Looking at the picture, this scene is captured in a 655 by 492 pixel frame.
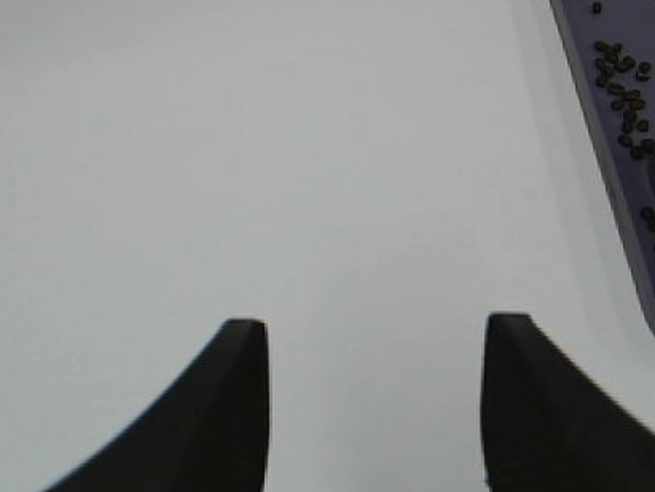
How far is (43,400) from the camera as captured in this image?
0.413 metres

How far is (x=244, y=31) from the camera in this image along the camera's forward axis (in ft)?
1.910

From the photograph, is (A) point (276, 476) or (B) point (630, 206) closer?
(A) point (276, 476)

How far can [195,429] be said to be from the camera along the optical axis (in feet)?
0.288

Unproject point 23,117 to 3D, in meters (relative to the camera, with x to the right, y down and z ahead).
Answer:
(-0.207, -0.089, 0.545)

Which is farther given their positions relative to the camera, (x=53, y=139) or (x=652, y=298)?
(x=53, y=139)

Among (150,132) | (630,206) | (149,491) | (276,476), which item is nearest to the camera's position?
(149,491)

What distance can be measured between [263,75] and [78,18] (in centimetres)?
16.9

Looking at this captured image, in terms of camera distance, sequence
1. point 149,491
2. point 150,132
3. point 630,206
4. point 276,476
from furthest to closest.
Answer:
point 150,132
point 630,206
point 276,476
point 149,491

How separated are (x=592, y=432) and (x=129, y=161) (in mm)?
458

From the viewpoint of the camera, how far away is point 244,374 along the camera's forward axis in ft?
0.331

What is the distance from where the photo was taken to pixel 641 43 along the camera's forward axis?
0.532 m

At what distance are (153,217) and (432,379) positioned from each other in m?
0.196

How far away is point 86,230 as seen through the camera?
1.568ft

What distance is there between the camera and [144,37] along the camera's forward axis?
58.7cm

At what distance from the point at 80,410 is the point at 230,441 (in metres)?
0.335

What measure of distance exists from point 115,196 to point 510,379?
422 millimetres

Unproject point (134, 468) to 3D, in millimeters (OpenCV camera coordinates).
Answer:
(-19, 21, 81)

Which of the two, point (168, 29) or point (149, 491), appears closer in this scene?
point (149, 491)

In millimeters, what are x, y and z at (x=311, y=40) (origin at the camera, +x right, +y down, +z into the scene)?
(-12, -151, 568)

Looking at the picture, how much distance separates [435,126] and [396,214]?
0.255ft

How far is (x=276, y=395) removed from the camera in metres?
0.397

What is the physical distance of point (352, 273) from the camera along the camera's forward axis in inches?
17.18
